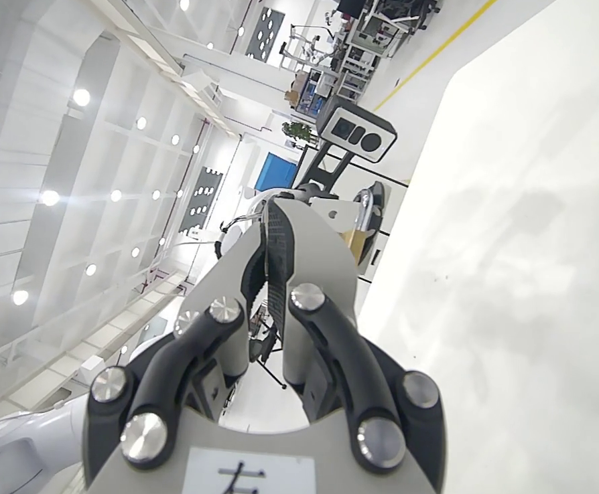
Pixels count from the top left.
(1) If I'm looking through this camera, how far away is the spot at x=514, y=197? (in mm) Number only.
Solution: 341
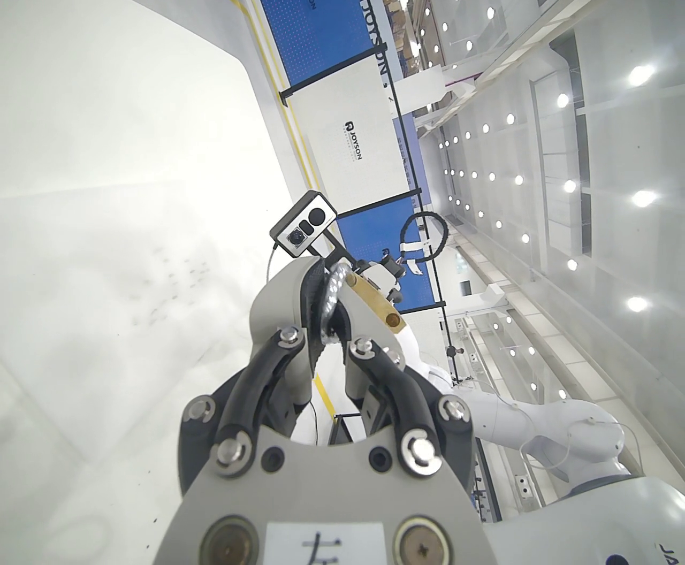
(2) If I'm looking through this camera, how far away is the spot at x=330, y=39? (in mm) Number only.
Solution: 2327
